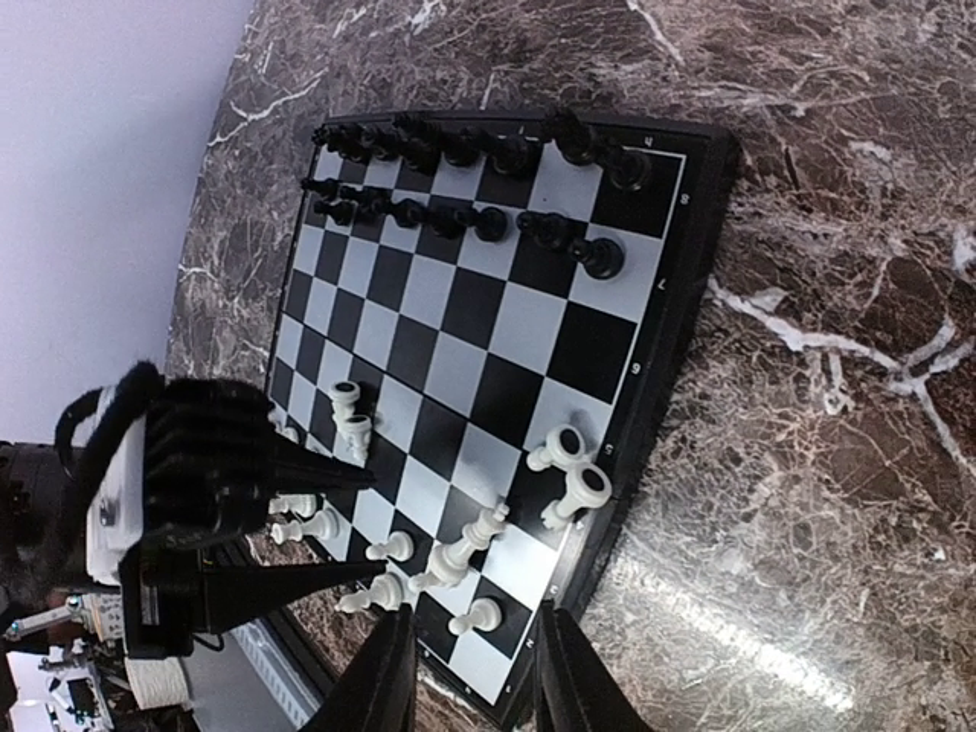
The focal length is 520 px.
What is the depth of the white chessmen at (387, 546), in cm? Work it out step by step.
Physical size ≈ 2.3 cm
Edge pixels: (369, 546), (414, 546)
Size in pixels = 414 - 369 = 45 px
Distance from the camera = focal length · physical size / size in pixels = 520 · 2.3 / 45 = 26.6 cm
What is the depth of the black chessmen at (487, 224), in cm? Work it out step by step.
Physical size ≈ 2.1 cm
Edge pixels: (459, 224), (507, 224)
Size in pixels = 507 - 459 = 48 px
Distance from the camera = focal length · physical size / size in pixels = 520 · 2.1 / 48 = 22.8 cm
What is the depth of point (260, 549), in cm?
42.0
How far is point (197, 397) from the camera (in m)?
0.097
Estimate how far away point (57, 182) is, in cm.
47.2
